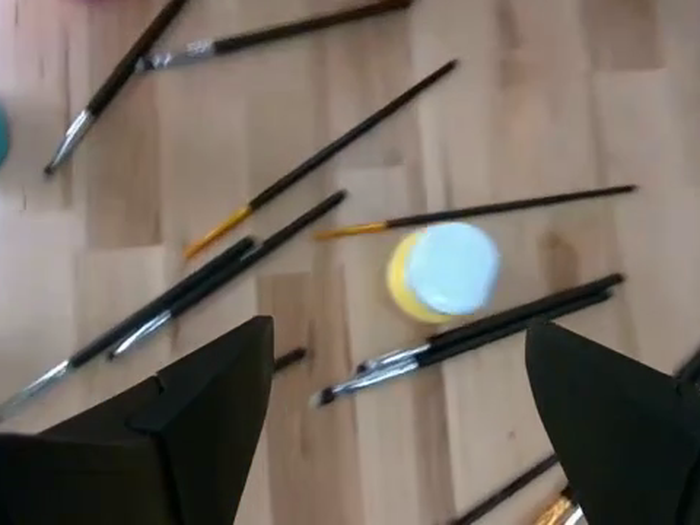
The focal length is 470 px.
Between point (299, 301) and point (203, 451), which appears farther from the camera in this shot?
point (299, 301)

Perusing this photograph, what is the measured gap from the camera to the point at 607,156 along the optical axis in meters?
0.24

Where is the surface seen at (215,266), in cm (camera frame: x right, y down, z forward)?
(-6.6, 0.2, 23.2)

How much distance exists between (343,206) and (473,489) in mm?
152

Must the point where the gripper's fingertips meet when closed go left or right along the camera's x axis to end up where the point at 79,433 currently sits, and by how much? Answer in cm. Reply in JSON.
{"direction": "left", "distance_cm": 4.7}

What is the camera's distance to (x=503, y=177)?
239 mm

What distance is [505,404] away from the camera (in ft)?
0.75

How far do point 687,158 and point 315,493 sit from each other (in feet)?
0.83

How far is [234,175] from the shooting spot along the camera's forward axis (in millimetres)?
239

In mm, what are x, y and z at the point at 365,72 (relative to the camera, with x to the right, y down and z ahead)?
(8, -98, 244)

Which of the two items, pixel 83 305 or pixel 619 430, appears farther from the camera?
pixel 83 305

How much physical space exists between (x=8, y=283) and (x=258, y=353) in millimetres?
204

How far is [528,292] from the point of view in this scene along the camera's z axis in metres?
0.23

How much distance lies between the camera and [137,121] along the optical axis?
241mm

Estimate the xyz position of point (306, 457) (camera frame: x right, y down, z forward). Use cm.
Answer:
(-2.0, 9.3, 22.6)

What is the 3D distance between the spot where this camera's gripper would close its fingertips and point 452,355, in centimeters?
12.7

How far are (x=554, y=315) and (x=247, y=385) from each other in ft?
0.61

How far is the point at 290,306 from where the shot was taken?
233 mm

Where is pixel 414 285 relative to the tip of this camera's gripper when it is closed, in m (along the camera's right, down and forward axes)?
(0.006, -0.013, 0.029)

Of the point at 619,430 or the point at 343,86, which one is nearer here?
the point at 619,430

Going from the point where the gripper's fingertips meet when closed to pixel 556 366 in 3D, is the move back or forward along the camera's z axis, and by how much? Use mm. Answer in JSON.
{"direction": "back", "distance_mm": 18}

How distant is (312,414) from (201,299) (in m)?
0.08

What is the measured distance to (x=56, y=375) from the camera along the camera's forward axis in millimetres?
226

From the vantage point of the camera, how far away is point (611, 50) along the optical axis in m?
0.25

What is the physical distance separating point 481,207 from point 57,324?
216 mm
